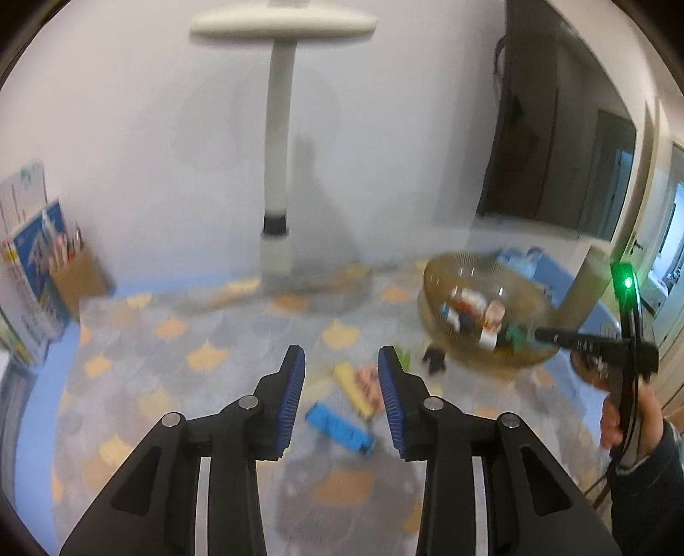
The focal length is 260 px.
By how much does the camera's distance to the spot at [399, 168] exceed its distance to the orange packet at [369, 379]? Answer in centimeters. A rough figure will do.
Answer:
It's 14 centimeters farther away.
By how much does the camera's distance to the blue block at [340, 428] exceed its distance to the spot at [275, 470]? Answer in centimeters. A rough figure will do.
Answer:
It's 4 centimeters farther away.
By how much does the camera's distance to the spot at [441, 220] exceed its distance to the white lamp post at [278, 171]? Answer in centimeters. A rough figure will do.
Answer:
It's 21 centimeters farther away.
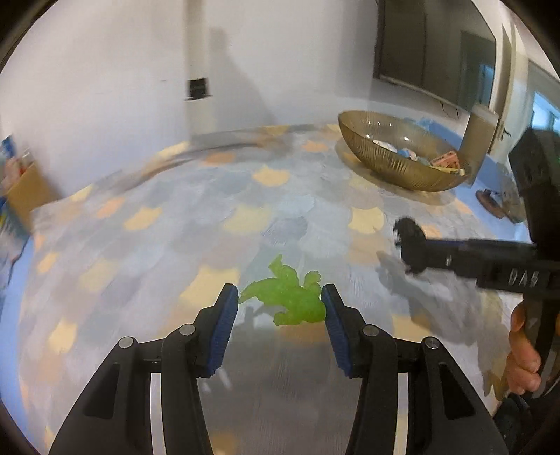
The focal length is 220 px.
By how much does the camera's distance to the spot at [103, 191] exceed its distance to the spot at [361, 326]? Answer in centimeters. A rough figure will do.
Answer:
It's 19 centimeters farther away.
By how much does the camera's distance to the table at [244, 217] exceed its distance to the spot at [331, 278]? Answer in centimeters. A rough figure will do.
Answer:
It's 5 centimeters farther away.
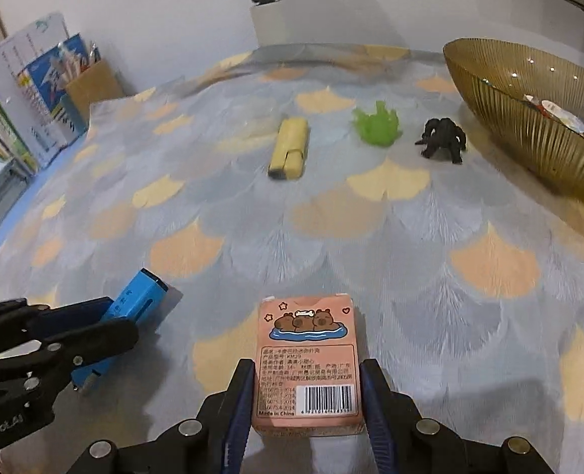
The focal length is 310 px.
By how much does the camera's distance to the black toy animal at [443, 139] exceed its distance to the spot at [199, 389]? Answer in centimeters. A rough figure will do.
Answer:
It's 7 centimeters farther away.
